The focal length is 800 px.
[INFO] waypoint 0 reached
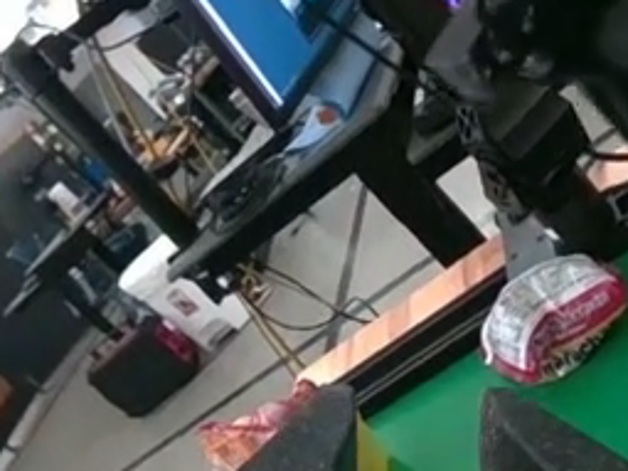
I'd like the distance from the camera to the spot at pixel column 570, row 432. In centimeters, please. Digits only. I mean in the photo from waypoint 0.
8.7
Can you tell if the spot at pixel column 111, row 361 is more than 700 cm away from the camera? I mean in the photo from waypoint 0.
no
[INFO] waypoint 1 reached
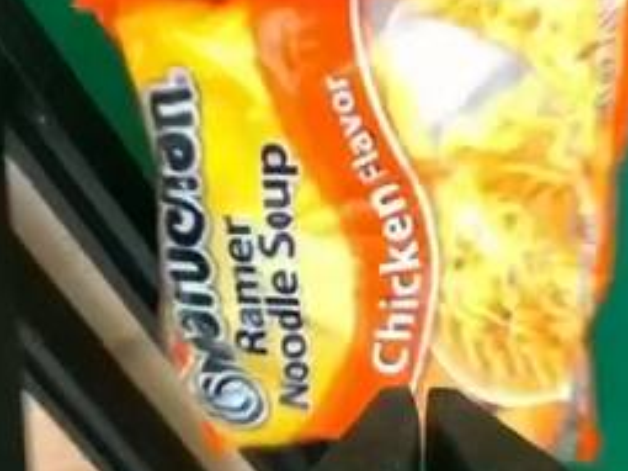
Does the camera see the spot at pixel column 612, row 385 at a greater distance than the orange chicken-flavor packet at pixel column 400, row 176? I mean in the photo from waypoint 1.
yes
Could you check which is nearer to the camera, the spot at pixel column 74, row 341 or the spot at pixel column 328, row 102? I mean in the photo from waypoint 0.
spot at pixel column 328, row 102
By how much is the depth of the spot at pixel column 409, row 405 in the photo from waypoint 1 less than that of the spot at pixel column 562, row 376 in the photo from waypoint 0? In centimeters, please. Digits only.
49.9
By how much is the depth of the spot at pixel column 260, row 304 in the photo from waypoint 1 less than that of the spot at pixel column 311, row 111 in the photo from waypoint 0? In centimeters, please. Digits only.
102.7
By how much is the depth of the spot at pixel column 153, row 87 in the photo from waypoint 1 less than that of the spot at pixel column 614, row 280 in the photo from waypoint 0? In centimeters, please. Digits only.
38.5
